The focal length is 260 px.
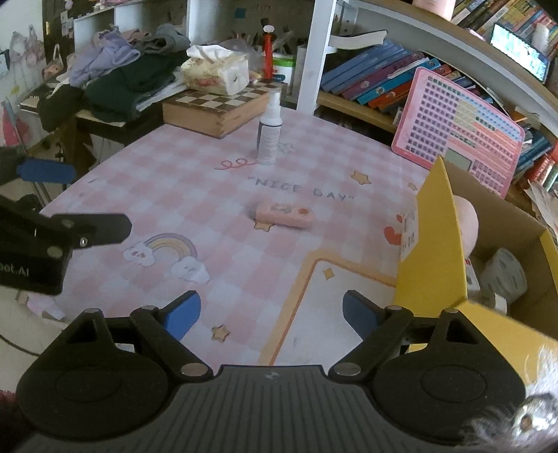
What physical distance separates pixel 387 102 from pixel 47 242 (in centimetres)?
66.6

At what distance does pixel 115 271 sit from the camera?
0.24 m

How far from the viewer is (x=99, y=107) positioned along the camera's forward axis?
424 millimetres

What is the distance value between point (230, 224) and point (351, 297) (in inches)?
8.05

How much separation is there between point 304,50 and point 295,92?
0.392 ft

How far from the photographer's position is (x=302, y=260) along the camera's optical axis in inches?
11.13

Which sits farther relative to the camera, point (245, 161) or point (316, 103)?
point (316, 103)

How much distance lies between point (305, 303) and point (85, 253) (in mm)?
252

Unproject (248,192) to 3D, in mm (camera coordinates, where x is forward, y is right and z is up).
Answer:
(347, -29, 54)

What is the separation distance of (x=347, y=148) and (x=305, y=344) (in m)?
0.38

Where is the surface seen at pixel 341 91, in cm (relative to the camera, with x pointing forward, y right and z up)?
(56.5, 17.8, 35.3)

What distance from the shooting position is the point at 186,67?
42.5 centimetres

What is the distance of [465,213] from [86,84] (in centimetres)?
82.9

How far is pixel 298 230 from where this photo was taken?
0.31 m

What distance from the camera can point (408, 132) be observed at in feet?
1.54

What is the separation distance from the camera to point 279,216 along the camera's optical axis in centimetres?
30.5

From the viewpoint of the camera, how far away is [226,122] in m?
0.42

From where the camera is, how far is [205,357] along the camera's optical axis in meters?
0.20

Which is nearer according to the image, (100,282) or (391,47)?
(100,282)

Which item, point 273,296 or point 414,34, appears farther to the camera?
point 414,34

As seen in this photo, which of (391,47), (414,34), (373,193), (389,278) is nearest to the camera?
(389,278)

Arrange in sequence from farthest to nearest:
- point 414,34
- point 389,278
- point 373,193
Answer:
1. point 414,34
2. point 373,193
3. point 389,278

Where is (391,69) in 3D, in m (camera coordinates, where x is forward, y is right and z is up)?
(0.471, 0.282, 0.379)
